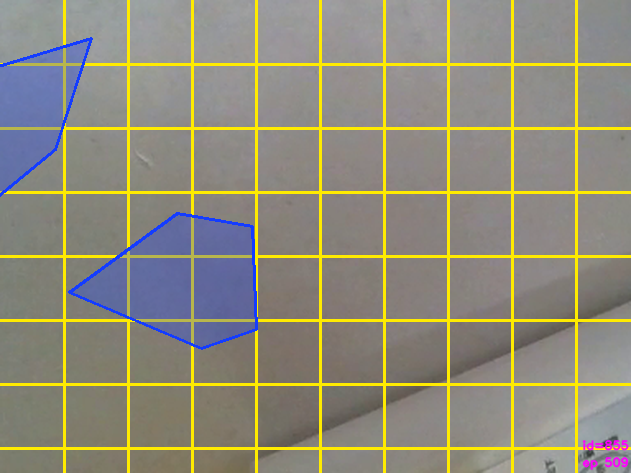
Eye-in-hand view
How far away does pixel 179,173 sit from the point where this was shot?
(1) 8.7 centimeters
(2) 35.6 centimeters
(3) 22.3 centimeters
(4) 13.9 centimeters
(1) 8.7 centimeters
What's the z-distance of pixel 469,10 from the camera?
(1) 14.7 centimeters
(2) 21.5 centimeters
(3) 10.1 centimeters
(3) 10.1 centimeters
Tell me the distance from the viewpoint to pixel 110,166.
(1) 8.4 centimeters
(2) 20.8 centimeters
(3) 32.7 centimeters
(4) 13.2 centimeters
(1) 8.4 centimeters
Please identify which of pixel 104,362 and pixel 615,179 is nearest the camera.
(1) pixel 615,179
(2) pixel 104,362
(2) pixel 104,362
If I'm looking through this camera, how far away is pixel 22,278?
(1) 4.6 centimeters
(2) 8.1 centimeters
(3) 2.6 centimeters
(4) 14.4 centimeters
(2) 8.1 centimeters
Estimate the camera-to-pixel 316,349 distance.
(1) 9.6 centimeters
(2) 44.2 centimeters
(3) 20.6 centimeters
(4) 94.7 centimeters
(1) 9.6 centimeters
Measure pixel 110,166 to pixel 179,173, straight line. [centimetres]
0.8 centimeters
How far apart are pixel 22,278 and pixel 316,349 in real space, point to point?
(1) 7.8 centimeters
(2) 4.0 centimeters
(2) 4.0 centimeters
